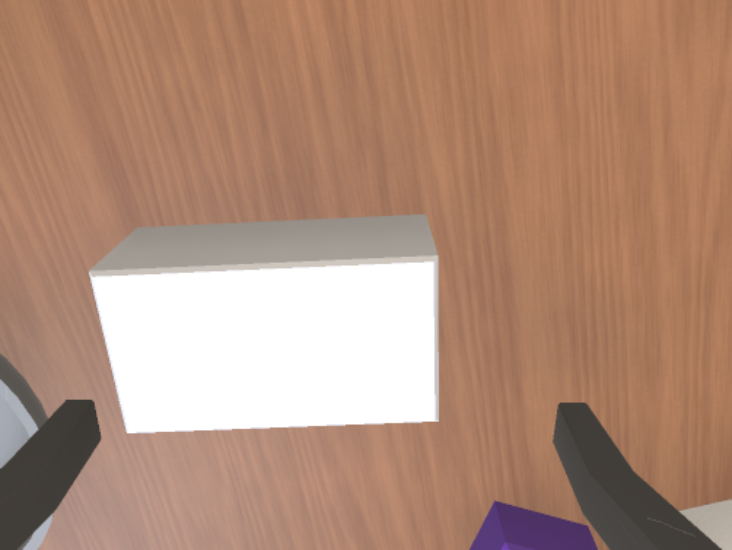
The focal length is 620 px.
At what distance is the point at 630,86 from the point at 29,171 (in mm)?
146

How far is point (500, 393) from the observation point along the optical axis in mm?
177

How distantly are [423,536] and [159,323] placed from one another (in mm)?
115

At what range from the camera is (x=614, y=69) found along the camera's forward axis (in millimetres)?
144

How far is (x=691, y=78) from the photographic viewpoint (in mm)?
145

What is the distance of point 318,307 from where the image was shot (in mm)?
132

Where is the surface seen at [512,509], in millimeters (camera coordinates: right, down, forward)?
(44, 71, 189)

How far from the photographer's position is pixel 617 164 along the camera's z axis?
152 mm

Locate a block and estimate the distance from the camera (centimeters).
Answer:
(273, 324), 13.4 centimeters

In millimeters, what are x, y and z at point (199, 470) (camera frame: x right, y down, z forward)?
(-50, 59, 188)

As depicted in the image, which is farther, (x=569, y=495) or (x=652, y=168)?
(x=569, y=495)

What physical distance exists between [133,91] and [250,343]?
0.066 m

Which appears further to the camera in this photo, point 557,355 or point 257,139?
point 557,355

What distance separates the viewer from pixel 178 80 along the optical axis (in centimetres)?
14.5

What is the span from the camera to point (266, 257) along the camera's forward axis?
0.436 ft

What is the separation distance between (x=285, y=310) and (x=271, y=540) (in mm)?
102

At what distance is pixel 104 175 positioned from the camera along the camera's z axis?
6.06 inches
